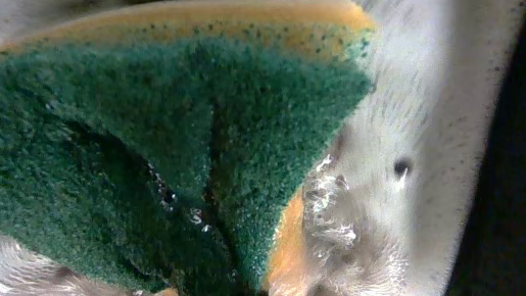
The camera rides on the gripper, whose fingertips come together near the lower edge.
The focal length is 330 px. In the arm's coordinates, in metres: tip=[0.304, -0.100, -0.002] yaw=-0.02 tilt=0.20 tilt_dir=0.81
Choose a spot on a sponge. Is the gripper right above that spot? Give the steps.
Sponge: pixel (128, 135)
Going straight down, the gripper lands at: (224, 286)
Offset right in the picture ~ -0.021 m
Offset up in the picture ~ 0.049 m
Picture right, in the arm's axes = (cos(yaw), sin(yaw)) = (cos(-0.02), sin(-0.02)) = (1.000, -0.020)
Picture up, in the arm's axes = (-sin(yaw), cos(yaw)) = (0.020, 1.000)
Move = offset right * picture right + offset up * picture up = -0.021 * (1.000, -0.020) + 0.049 * (0.020, 1.000) = (-0.020, 0.049) m
Goal = tip + move = (0.304, -0.100) + (-0.020, 0.049) = (0.284, -0.051) m
Length of the move = sqrt((-0.020)**2 + 0.049**2) = 0.053 m
Lined up (within 0.02 m)? 0.053 >= 0.02, so no
